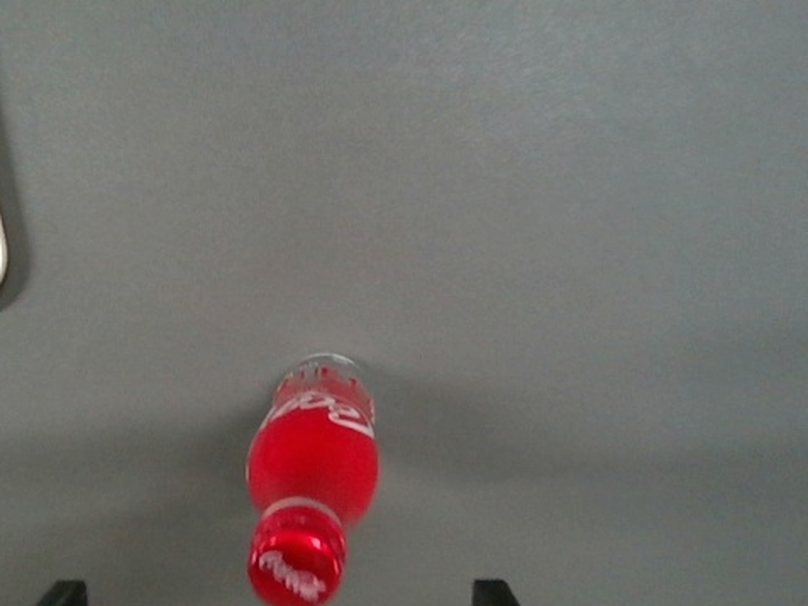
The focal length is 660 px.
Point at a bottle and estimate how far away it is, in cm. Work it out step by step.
Location: (312, 464)
Edge pixels: (248, 483), (375, 483)
Size in pixels = 375 - 248 = 127 px
Actual size ≈ 4.4 cm
Distance from the camera = focal length · actual size / size in pixels = 660 · 4.4 / 127 = 22.9 cm
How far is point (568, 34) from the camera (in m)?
0.30
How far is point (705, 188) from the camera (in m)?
0.32
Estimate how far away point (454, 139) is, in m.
0.32
